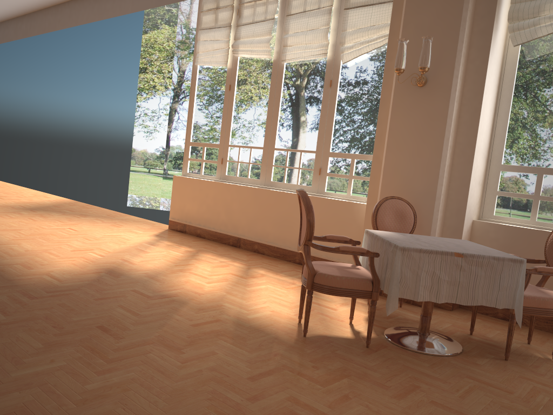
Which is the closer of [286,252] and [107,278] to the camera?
[107,278]

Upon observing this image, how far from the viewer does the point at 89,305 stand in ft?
10.5

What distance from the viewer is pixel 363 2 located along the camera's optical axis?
5.08 metres

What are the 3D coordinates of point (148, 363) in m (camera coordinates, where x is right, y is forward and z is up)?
(-0.64, 2.39, -0.75)

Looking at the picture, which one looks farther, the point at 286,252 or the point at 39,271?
the point at 286,252

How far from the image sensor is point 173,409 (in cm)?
198

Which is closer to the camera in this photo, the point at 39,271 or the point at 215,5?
the point at 39,271

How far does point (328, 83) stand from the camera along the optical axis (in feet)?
17.8

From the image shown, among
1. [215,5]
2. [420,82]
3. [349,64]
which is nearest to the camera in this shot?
[420,82]

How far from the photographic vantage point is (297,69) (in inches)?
226

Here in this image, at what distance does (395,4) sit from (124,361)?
393 cm

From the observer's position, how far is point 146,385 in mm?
2161

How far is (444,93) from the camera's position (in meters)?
4.05

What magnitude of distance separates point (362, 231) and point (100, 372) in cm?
327

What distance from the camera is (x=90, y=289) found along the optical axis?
139 inches

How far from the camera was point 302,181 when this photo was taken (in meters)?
5.68

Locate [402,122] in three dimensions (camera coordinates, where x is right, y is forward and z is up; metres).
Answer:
(1.13, 4.30, 0.81)

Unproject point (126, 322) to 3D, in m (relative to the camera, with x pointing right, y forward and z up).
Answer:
(-0.92, 2.94, -0.67)

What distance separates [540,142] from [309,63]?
2.70m

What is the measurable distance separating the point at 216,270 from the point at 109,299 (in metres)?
1.44

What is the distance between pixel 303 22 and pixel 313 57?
0.45 meters

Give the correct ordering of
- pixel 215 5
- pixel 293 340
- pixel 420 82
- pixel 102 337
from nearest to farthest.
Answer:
pixel 102 337, pixel 293 340, pixel 420 82, pixel 215 5

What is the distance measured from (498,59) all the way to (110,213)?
6332 millimetres
